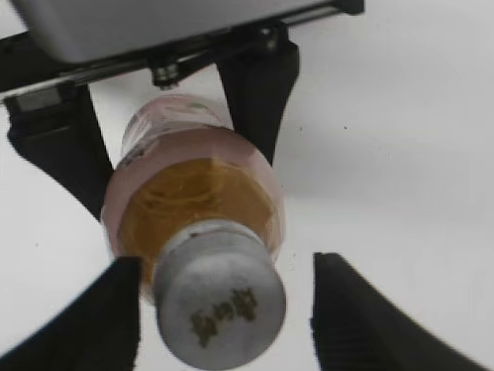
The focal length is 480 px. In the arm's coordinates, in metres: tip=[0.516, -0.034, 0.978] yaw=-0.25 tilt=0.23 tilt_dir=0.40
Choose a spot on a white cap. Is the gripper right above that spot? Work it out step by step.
White cap: at (218, 302)
Going straight down, the gripper lands at: (230, 292)
Gap right in the picture ≈ -0.006 m
Gap up in the picture ≈ 0.007 m, after correcting for the viewing angle (in raw pixels, the point is below the landing spot)
Picture right, in the arm's axes = (cos(yaw), sin(yaw)) = (cos(-0.25), sin(-0.25)) = (0.969, -0.247)
Picture up, in the arm's axes = (-sin(yaw), cos(yaw)) = (0.247, 0.969)
Move = gap right · picture right + gap up · picture up = -0.006 · (0.969, -0.247) + 0.007 · (0.247, 0.969) = (-0.004, 0.008) m
Target = tip + move = (0.516, -0.034) + (-0.004, 0.008) = (0.512, -0.026) m
Length of the move = √((-0.004)² + 0.008²) = 0.009 m
Lined up (within 0.02 m)? 0.009 < 0.02, so yes
